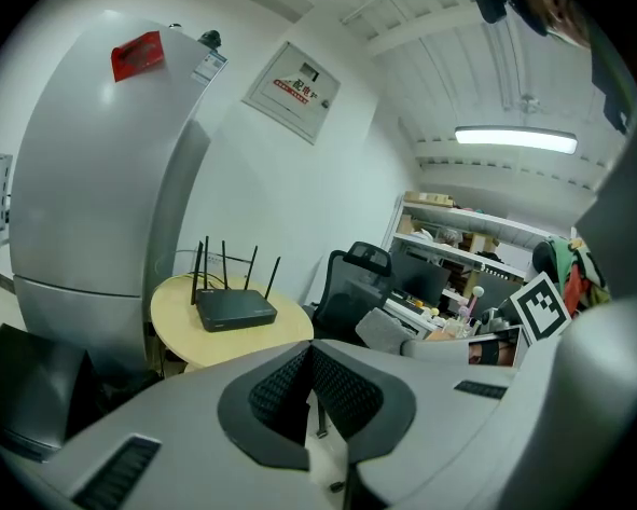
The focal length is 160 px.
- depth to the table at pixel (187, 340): 30.6 cm
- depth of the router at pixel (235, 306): 47.6 cm
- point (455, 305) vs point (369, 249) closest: Point (369, 249)
